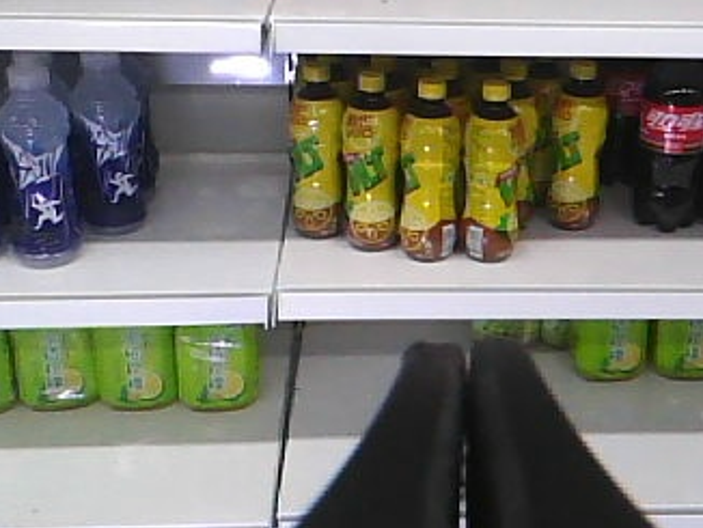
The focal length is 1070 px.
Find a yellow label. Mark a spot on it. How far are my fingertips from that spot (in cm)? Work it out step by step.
Where the fingertips would meet: pixel (461, 420), depth ≈ 12.0 cm
Yellow label: pixel (579, 121), depth ≈ 122.0 cm
Forward = object depth − fingertip depth = 122.0 − 12.0 = 110.0 cm
Right of the fingertips ≈ 13.5 cm
Down from the fingertips ≈ -6.7 cm
Total distance = √(forward² + right² + down²) = √(110.0² + 13.5² + (-6.7)²) = 111.0 cm
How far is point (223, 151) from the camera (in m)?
1.445
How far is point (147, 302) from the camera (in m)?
1.115
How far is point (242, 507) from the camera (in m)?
1.199
